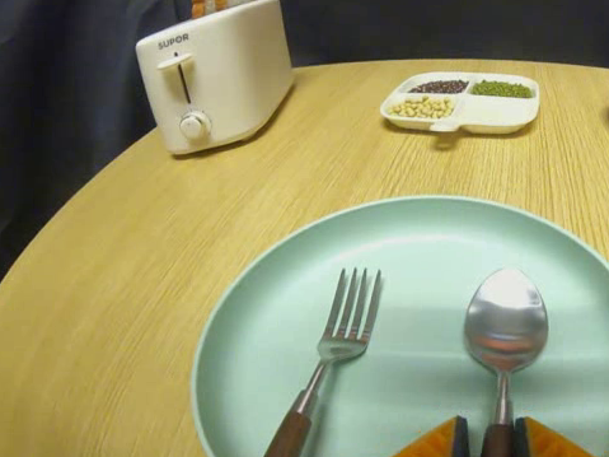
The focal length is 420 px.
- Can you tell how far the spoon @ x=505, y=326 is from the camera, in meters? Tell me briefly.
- I'd say 0.161 m.
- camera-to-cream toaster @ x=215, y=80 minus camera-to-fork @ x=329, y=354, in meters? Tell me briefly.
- by 0.209 m
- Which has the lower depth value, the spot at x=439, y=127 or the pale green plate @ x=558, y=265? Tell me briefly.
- The pale green plate @ x=558, y=265 is the nearer one.
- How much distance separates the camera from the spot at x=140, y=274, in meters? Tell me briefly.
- It's 0.305 m away.
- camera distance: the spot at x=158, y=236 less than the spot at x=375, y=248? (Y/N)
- N
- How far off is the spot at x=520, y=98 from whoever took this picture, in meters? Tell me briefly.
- 0.369 m, roughly.
